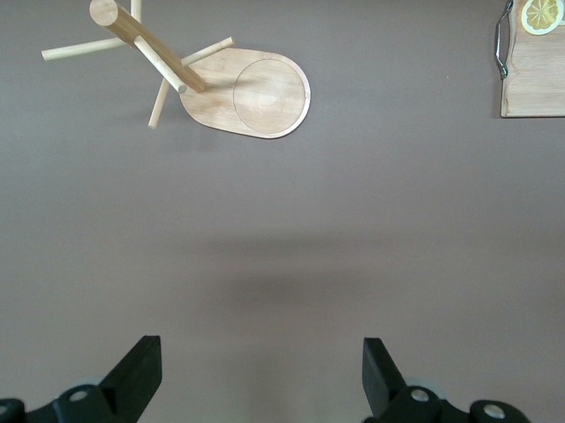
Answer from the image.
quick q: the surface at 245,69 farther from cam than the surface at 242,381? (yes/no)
No.
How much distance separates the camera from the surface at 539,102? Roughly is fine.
Approximately 54 cm.
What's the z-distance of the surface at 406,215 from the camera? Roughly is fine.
Approximately 59 cm.
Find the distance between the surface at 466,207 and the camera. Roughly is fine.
Approximately 59 cm.
